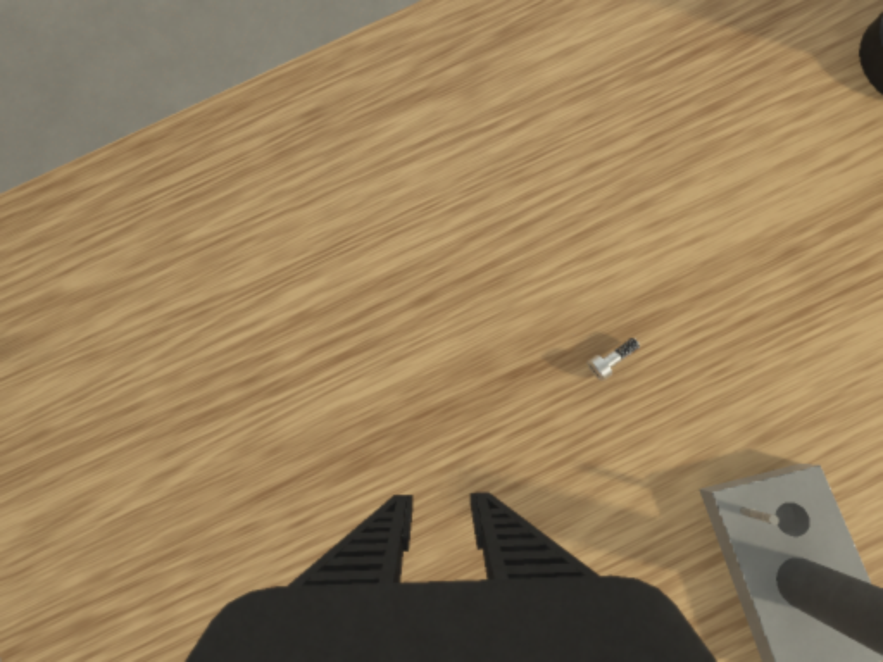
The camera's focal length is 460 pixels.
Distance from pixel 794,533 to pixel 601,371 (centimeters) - 13 cm
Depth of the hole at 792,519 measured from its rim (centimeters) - 1 cm
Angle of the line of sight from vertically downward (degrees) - 14°
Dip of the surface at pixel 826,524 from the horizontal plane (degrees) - 0°
